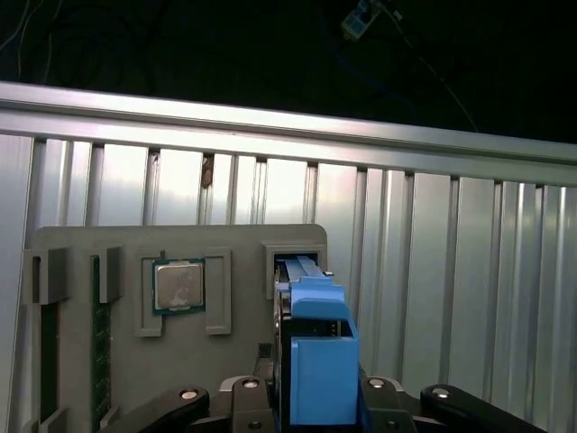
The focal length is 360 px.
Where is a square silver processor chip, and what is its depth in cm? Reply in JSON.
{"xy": [178, 284], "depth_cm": 24.7}
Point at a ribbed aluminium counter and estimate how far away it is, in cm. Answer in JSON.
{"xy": [433, 270], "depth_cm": 29.0}
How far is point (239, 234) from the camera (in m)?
0.263
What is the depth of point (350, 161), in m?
0.283
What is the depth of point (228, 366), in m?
0.258
